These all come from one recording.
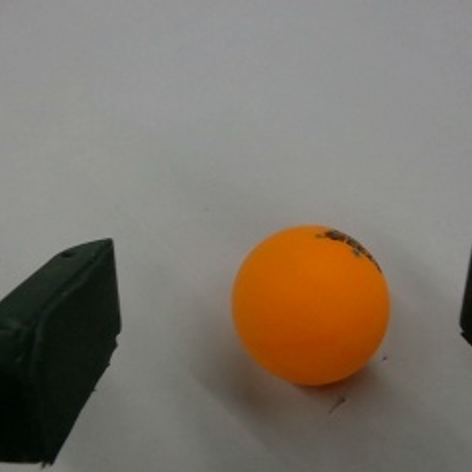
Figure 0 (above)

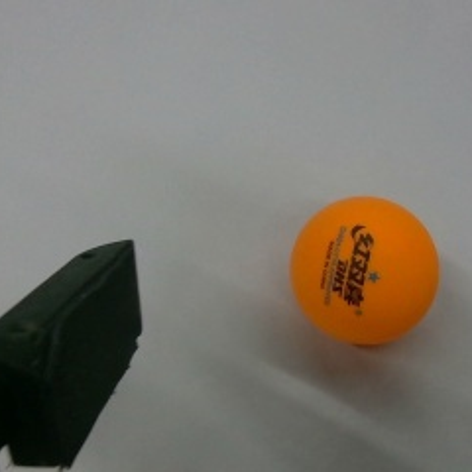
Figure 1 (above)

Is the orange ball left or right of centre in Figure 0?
right
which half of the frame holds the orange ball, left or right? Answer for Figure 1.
right
